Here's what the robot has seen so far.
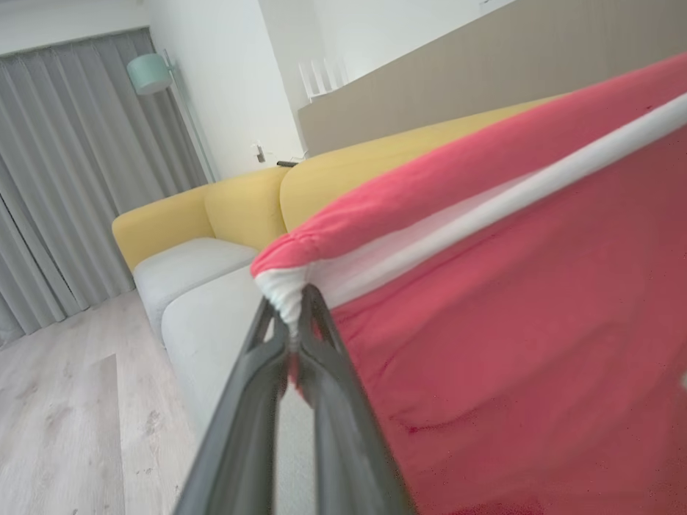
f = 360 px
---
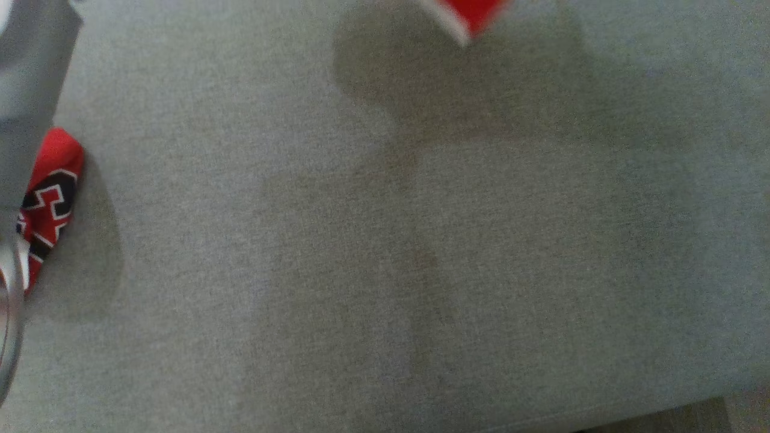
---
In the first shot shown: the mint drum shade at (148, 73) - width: 0.29m.
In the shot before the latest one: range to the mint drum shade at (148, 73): 2.55m.
